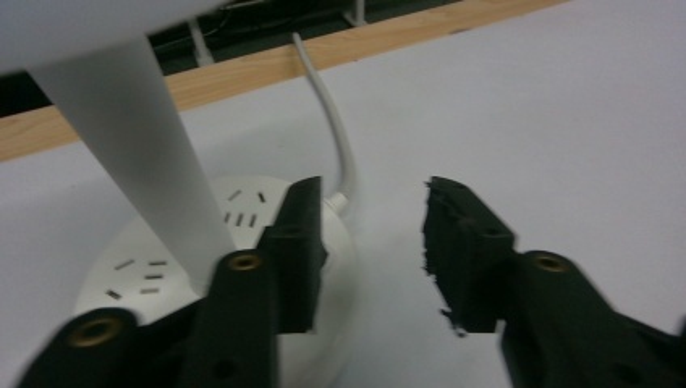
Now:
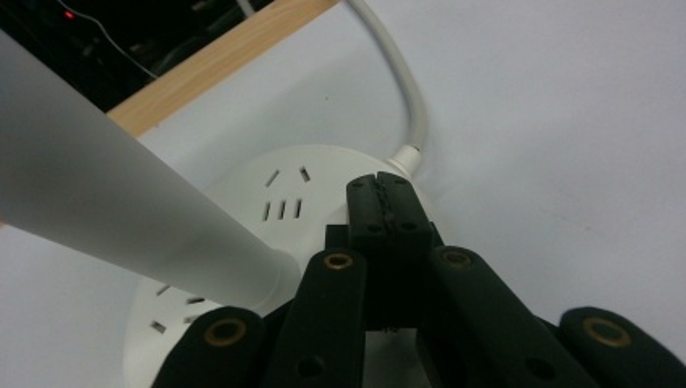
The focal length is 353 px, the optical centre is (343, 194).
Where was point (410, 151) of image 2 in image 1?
[340, 197]
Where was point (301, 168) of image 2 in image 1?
[259, 193]
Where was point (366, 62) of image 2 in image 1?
[316, 126]
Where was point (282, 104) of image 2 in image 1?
[241, 141]
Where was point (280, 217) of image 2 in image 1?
[237, 224]
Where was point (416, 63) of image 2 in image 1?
[353, 137]
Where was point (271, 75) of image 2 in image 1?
[234, 115]
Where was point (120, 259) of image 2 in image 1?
[152, 216]
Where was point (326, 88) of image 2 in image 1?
[280, 137]
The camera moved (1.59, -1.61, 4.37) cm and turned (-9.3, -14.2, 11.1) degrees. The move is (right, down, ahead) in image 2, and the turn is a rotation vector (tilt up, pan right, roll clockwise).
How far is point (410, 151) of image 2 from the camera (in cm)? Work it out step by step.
In image 1: (340, 197)
Lens distortion: small
Corrected for the turn = (340, 197) rotated by (9.3, 14.2, -11.1) degrees = (424, 130)
Shift in y = 130 − 151 = -21 px
Pixels from centre = 130 − 194 = -64 px
Depth = (focal length × move down − pixels from centre × move ahead) / shift = (353 × (-1.61) − (-64) × 4.37) / (-21) = (-568.33 − (-279.68)) / (-21) = -288.65 / (-21) = 13.7 cm
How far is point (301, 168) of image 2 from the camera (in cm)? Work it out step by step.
In image 1: (259, 193)
Lens distortion: small
Corrected for the turn = (259, 193) rotated by (9.3, 14.2, -11.1) degrees = (343, 144)
Shift in x = 343 − 301 = 42 px
Pixels from centre = 343 − 343 = 0 px
Depth = (focal length × move right − pixels from centre × move ahead) / shift = (353 × 1.59 − 0 × 4.37) / 42 = (561.27 − 0) / 42 = 561.27 / 42 = 13.4 cm
